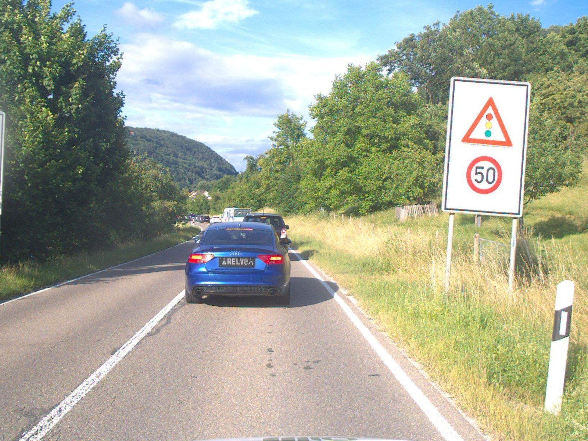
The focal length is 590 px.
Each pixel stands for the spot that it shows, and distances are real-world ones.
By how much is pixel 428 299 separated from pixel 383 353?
284 centimetres

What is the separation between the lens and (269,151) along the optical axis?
79.2m

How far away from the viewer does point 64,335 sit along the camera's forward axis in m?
7.37

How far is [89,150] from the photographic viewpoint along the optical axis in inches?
718

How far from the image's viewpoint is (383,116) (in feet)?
152

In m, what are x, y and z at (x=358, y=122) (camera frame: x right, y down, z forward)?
(4.98, -7.15, 45.71)

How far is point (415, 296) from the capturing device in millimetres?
9491

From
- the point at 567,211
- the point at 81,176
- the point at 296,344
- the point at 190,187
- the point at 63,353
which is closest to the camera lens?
the point at 63,353

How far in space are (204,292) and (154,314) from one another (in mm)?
910

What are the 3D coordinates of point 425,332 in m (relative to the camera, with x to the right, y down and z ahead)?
(1.62, 1.32, 7.39)

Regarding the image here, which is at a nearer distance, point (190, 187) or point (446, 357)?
point (446, 357)

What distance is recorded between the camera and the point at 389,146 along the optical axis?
46.9m

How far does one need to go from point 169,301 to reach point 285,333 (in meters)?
3.25

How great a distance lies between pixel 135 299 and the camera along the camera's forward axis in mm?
10575

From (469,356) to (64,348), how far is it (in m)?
4.45

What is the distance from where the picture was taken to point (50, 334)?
7.37 meters

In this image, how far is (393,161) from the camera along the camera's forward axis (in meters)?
45.9

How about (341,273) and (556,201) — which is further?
(556,201)

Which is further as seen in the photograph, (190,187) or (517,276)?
(190,187)

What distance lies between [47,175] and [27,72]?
3.99 meters

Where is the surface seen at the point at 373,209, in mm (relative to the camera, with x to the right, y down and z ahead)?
(6818, -897, 51032)

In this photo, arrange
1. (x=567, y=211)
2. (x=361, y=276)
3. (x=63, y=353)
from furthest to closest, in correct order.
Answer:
(x=567, y=211) → (x=361, y=276) → (x=63, y=353)

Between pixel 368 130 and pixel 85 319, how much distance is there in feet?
126
